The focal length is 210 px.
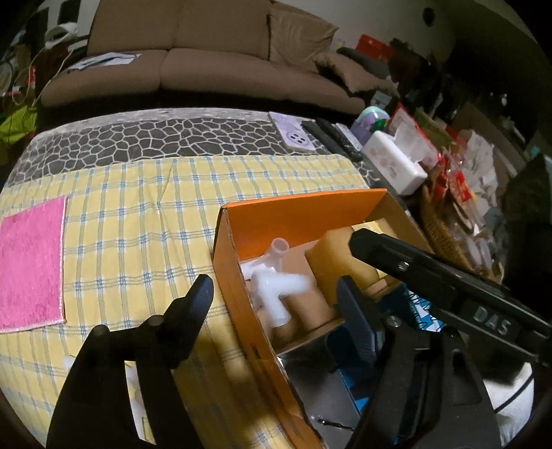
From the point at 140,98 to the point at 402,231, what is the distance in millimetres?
973

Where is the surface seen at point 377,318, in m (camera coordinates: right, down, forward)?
(0.042, 0.039, 0.073)

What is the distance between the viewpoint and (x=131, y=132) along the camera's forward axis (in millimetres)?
310

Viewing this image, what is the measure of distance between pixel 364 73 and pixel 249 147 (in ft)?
4.018

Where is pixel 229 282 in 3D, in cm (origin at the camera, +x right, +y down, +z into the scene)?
(-3.8, 5.0, 17.2)

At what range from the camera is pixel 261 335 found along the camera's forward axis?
12.1 cm

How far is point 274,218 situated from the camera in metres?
0.202

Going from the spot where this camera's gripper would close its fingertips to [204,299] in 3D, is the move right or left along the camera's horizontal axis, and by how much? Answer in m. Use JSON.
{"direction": "left", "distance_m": 0.035}

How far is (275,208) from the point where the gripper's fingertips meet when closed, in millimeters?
75

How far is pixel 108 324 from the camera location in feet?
0.461

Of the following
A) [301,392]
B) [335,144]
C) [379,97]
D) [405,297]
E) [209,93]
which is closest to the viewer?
[301,392]

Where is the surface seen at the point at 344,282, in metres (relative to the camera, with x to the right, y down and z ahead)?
(0.035, 0.030, 0.101)

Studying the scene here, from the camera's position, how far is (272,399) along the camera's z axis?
134 millimetres

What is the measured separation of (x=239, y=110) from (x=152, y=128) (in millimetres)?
230

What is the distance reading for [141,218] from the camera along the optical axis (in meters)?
0.222

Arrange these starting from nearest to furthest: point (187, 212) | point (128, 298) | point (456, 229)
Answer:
point (128, 298) < point (187, 212) < point (456, 229)

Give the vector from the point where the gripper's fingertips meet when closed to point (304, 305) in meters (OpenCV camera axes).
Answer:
(0.035, 0.060, 0.101)

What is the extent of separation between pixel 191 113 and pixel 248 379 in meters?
0.487

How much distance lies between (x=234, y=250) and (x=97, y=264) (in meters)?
0.168

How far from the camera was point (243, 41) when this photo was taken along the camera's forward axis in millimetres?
1011

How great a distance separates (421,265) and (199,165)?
0.314 meters

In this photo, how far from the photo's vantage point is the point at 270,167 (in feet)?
1.188

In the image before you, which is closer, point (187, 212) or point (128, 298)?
point (128, 298)

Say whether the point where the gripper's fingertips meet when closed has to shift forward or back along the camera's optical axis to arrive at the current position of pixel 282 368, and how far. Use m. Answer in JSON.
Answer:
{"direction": "back", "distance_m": 0.028}

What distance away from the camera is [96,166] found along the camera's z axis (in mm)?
239

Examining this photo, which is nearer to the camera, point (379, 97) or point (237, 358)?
point (237, 358)
